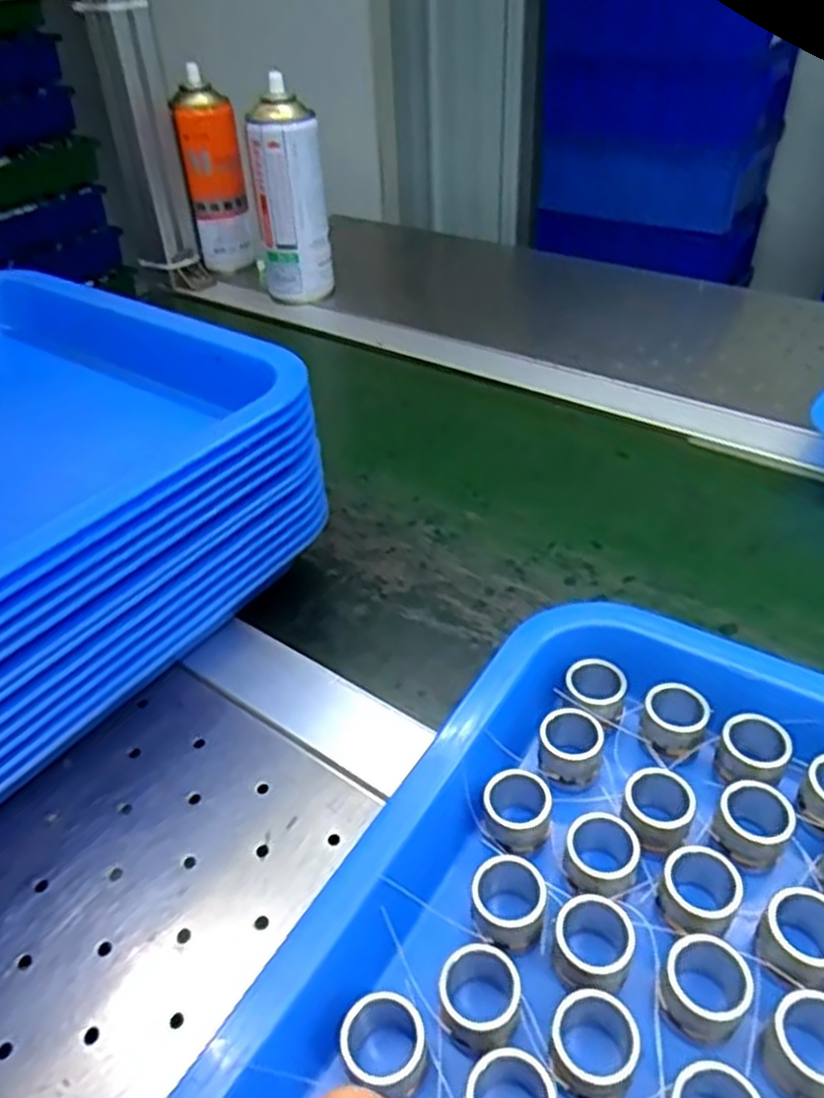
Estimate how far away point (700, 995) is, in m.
0.233
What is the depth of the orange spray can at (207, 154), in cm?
76.3
